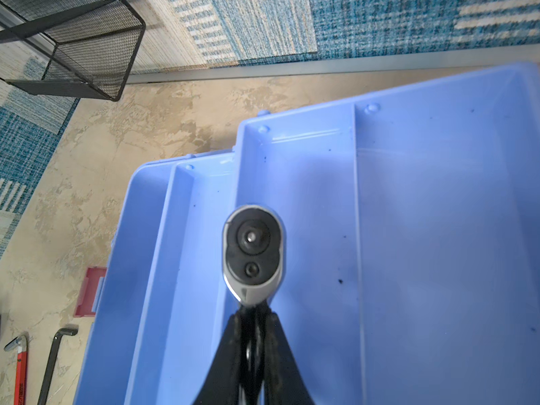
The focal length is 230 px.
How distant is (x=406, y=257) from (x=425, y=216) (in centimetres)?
1.9

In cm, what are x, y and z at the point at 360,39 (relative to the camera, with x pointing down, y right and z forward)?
(-18.1, 10.6, 27.8)

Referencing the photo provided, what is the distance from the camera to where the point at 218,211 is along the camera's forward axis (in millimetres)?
189

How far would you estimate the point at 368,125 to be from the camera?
0.400 feet

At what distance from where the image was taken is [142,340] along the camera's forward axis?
0.157 metres

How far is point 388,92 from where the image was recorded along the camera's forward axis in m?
0.109

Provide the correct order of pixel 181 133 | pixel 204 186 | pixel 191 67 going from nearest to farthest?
pixel 204 186 < pixel 181 133 < pixel 191 67

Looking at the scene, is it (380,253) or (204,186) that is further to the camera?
(204,186)

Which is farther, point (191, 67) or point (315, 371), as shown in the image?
point (191, 67)

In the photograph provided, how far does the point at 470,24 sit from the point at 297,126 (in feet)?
0.777

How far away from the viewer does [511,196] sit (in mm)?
99

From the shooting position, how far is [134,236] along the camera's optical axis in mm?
248

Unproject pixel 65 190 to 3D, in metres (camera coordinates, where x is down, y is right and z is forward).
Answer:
(-0.023, -0.424, 0.438)

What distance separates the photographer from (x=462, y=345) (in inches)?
3.64

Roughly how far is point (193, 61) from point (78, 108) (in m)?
0.362

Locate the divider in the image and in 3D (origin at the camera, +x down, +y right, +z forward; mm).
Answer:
(359, 245), at (18, 39, 105)

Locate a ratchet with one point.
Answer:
(253, 252)

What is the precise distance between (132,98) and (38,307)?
0.394m

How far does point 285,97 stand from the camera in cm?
29.5
